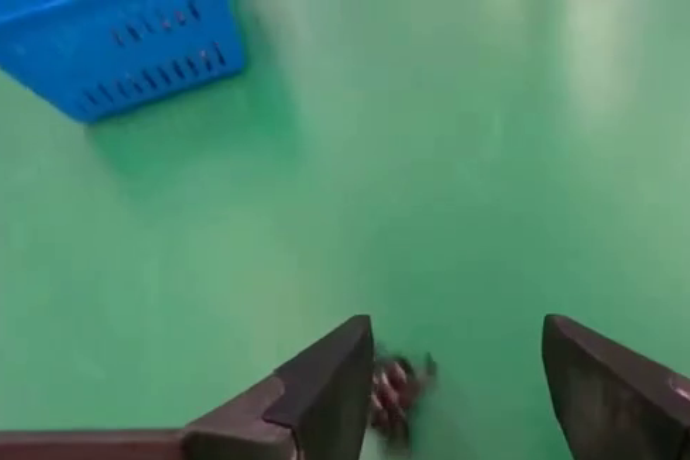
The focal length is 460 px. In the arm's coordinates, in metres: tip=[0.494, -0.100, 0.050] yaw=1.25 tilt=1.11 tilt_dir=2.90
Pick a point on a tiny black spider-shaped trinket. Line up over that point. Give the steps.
Tiny black spider-shaped trinket: at (395, 400)
Where the gripper would land: (466, 395)
Error right in the picture ≈ -0.021 m
Error up in the picture ≈ -0.002 m
Picture right, in the arm's axes = (cos(yaw), sin(yaw)) = (cos(1.25), sin(1.25)) = (0.315, 0.949)
Picture up, in the arm's axes = (-sin(yaw), cos(yaw)) = (-0.949, 0.315)
Move = error right × picture right + error up × picture up = -0.021 × (0.315, 0.949) + (-0.002) × (-0.949, 0.315) = (-0.005, -0.021) m
New position = tip + move = (0.494, -0.100) + (-0.005, -0.021) = (0.489, -0.121) m
Length of the move = √((-0.005)² + (-0.021)²) = 0.022 m
Lined up before moving (within 0.02 m)? 0.022 ≥ 0.02, so no
